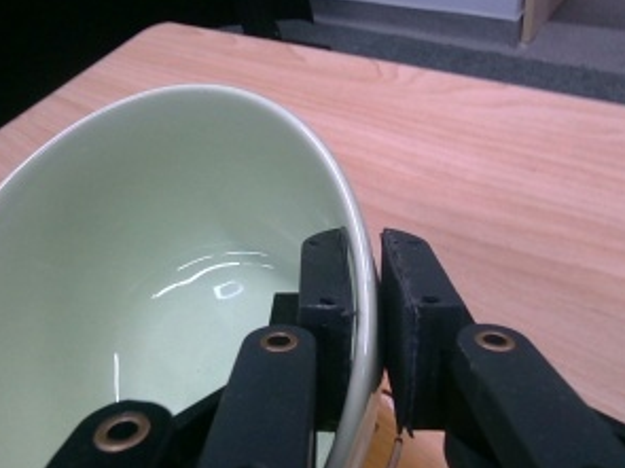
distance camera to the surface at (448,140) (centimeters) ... 26.5
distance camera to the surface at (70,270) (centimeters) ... 16.2
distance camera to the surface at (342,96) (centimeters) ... 31.9
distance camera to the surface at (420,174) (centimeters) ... 25.3
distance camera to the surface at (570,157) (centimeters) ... 23.5
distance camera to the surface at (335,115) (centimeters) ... 30.6
